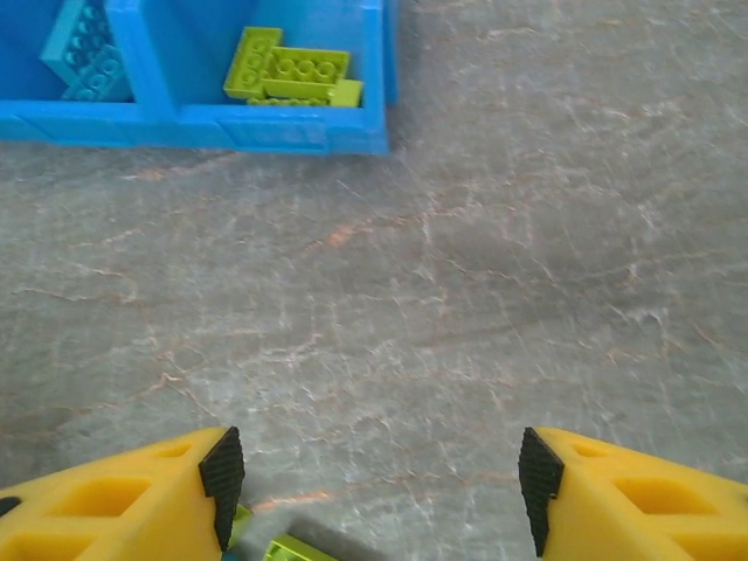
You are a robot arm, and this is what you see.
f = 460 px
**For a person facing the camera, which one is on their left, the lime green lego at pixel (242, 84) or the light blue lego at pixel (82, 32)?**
the lime green lego

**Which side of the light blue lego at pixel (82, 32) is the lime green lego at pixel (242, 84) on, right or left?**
right

